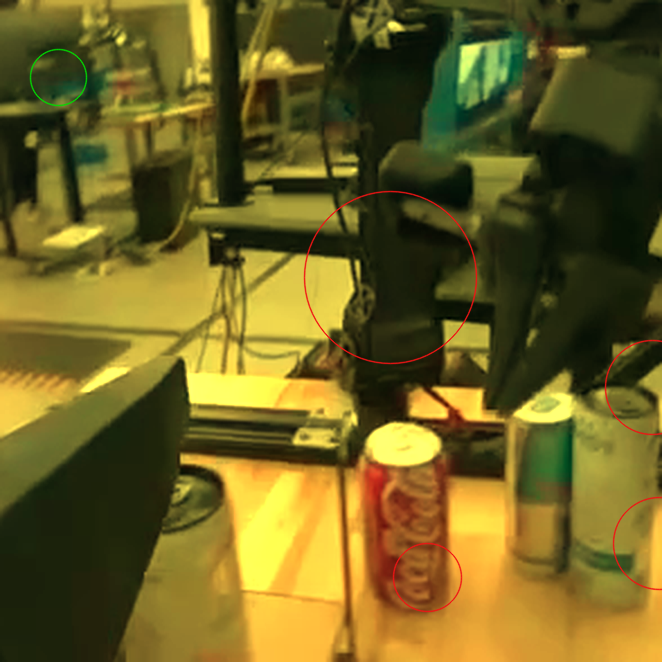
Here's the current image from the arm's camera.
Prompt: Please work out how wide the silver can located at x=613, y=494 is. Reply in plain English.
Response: Somewhere near 5.5 cm.

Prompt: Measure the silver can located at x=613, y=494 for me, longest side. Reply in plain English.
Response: About 15.9 cm, I think.

